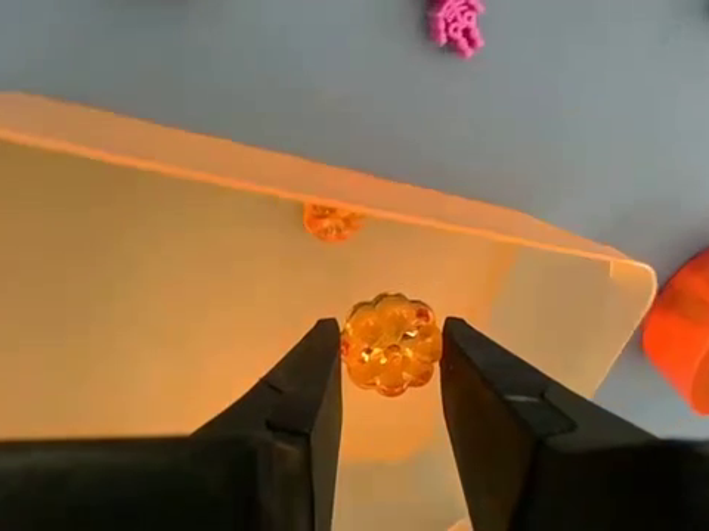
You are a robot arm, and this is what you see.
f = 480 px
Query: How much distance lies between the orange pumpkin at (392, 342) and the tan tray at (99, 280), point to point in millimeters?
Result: 132 millimetres
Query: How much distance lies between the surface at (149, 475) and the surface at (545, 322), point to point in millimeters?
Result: 224 millimetres
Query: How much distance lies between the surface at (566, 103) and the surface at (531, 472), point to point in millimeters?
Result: 193 millimetres
